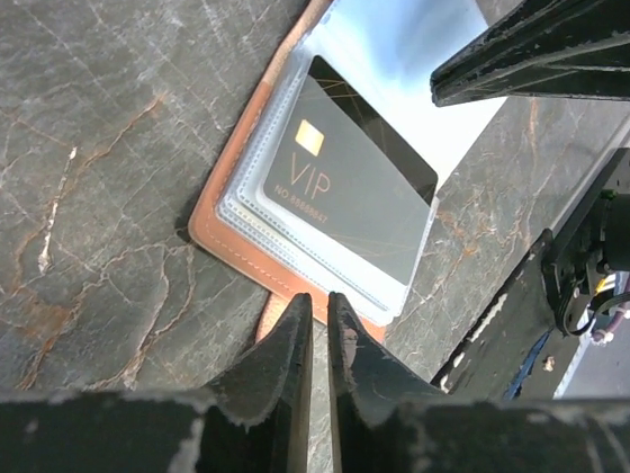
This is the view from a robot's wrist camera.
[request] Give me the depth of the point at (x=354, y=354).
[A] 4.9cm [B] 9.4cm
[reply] B
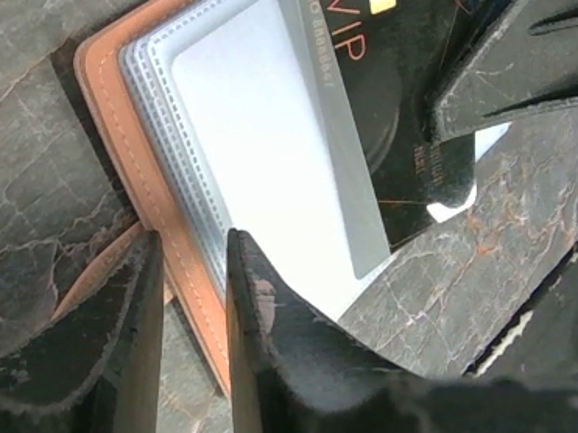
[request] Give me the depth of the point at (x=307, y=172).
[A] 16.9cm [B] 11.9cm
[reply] A
